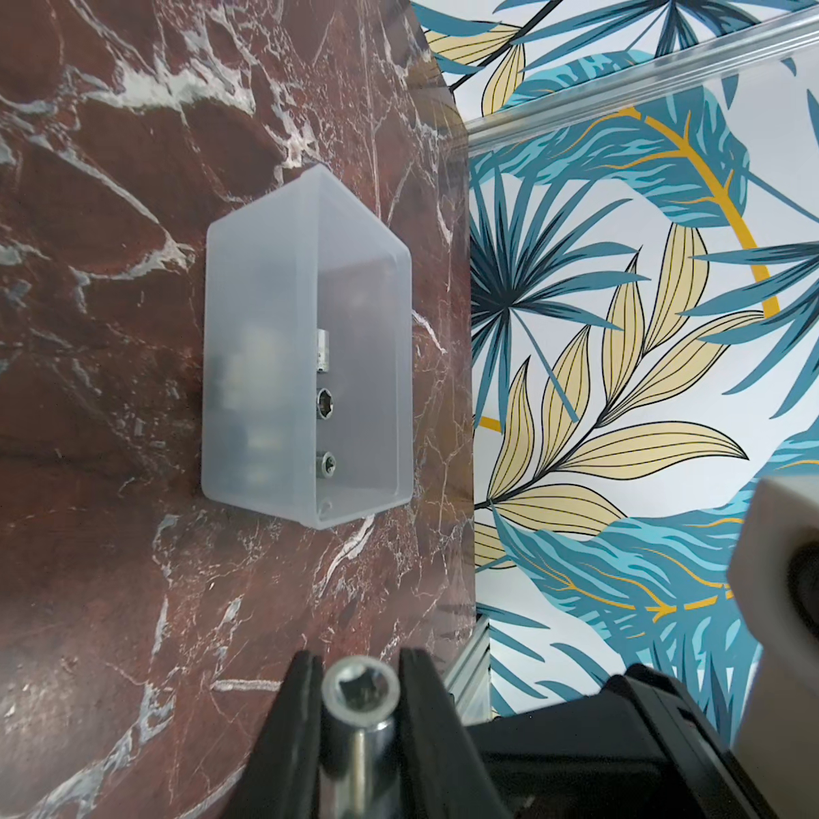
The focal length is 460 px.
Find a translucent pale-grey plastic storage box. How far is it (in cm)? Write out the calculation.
Pixel: (307, 268)
Edges: (307, 170), (307, 525)
Size in pixels = 525 - 170 = 355 px
Real size ≈ 13.8 cm
Depth = focal length * real size / size in pixels = 460 * 13.8 / 355 = 17.9 cm
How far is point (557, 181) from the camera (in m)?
0.713
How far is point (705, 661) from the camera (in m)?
0.597
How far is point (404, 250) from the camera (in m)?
0.281
